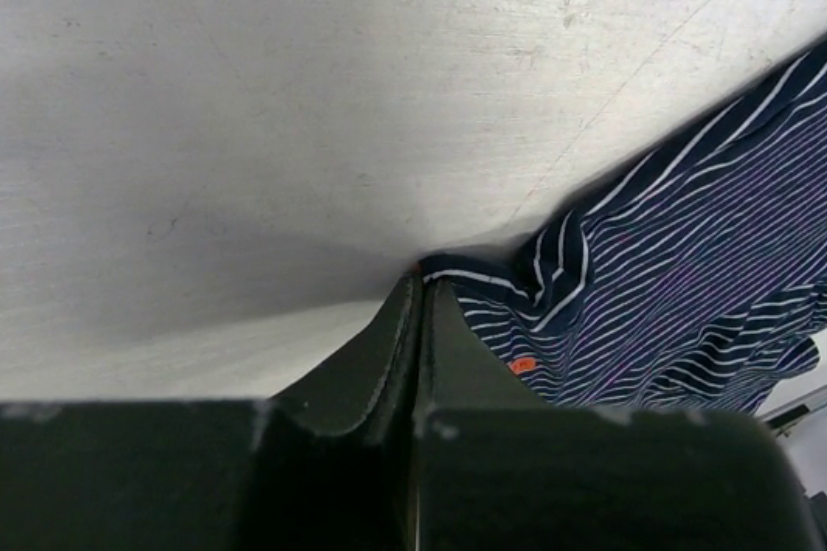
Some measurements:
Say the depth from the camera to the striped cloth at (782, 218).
21.1 cm
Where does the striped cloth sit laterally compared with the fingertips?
right by 12.0 cm
